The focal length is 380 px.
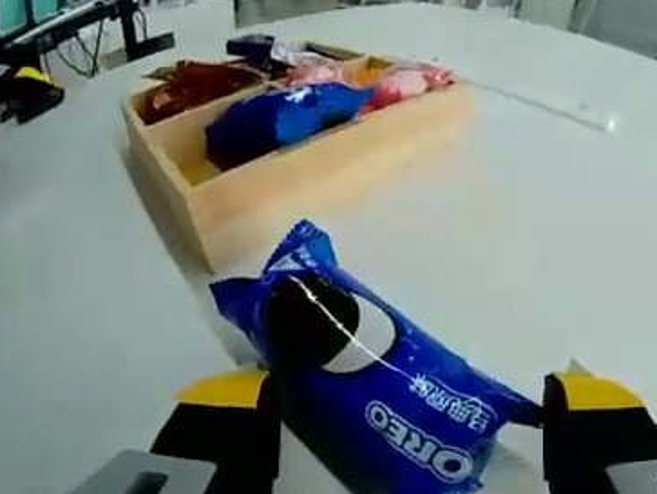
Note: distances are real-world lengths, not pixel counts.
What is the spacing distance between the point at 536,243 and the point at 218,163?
206mm

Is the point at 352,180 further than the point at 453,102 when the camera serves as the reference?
No

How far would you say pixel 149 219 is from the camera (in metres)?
0.23

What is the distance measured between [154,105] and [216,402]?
0.756ft

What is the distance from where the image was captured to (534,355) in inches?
5.23

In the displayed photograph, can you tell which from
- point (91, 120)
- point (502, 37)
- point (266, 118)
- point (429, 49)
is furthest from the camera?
point (502, 37)

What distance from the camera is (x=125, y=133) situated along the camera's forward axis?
1.125ft

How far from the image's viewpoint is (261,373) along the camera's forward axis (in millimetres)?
103

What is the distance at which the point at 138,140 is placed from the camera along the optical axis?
0.24 meters

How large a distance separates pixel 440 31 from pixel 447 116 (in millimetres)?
467

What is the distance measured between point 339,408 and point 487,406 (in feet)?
0.13

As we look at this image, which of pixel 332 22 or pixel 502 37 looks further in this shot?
pixel 332 22

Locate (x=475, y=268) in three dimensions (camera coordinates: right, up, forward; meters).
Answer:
(0.069, -0.011, 0.172)

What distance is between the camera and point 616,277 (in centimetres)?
15.2

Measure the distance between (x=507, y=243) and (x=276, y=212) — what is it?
0.12 m

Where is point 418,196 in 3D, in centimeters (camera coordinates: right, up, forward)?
(5.3, 3.0, 21.9)

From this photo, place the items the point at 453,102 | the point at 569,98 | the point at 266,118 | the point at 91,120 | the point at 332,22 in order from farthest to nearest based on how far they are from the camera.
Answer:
the point at 332,22 → the point at 91,120 → the point at 569,98 → the point at 453,102 → the point at 266,118

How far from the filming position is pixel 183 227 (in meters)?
0.20

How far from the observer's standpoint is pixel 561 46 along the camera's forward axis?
21.32 inches

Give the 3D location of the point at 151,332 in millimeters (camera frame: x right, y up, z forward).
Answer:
(-84, -41, 163)

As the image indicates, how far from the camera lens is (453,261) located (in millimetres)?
178

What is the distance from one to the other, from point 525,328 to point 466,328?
0.03 metres

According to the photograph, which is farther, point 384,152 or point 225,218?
point 384,152
